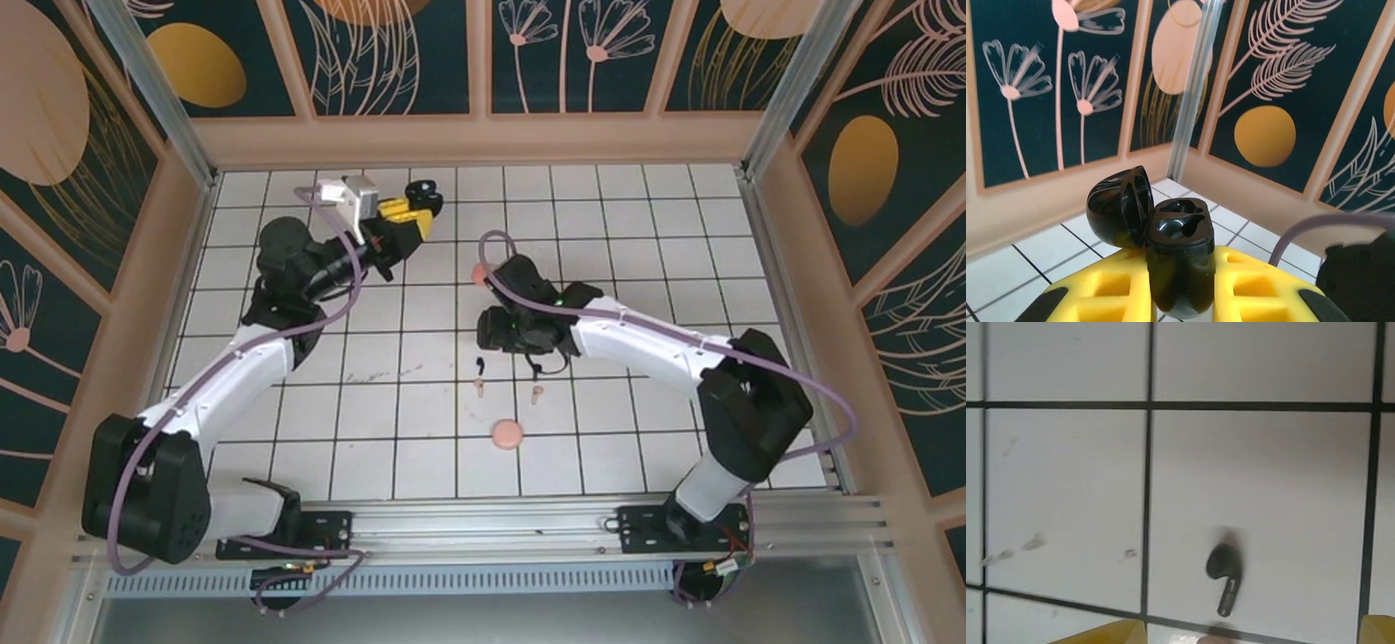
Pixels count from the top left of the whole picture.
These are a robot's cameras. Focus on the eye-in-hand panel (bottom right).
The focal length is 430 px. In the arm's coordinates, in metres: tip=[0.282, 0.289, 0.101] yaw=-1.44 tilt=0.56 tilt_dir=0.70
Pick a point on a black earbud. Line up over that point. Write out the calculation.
Black earbud: pixel (1226, 572)
Spot straight below the gripper: (1318, 565)
Gap right in the image ≈ -0.038 m
Gap up in the image ≈ -0.004 m
Image right, in the arm's axes = (cos(yaw), sin(yaw)) = (cos(-1.44), sin(-1.44)) = (0.130, -0.991)
Image up, in the arm's axes = (-sin(yaw), cos(yaw)) = (0.991, 0.130)
Move = gap right · image right + gap up · image up = -0.038 · (0.130, -0.991) + (-0.004) · (0.991, 0.130) = (-0.009, 0.037) m
Goal = tip + move = (0.282, 0.289) + (-0.009, 0.037) = (0.273, 0.326) m
Distance to move = √((-0.009)² + 0.037²) = 0.038 m
Already lined up (within 0.02 m)? 0.038 ≥ 0.02, so no
